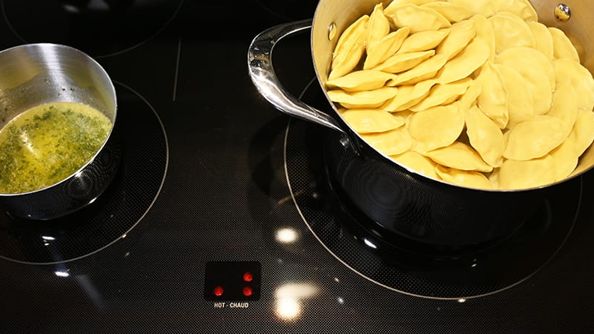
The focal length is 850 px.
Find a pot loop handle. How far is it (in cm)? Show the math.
Position in the image: (272, 82)
Opposite edges: (258, 34), (354, 147)
Span in the image = √((354 − 258)² + (147 − 34)²) = 148 px
True span ≈ 11.2 cm
Depth = focal length × true span / span in the image = 850 × 11.2 / 148 = 64.3 cm
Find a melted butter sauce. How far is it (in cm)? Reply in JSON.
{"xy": [44, 146], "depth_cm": 74.2}
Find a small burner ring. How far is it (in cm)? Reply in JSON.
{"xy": [87, 219], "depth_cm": 71.8}
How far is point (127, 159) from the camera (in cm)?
75.3
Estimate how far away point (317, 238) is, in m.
0.715
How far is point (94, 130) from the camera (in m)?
0.748
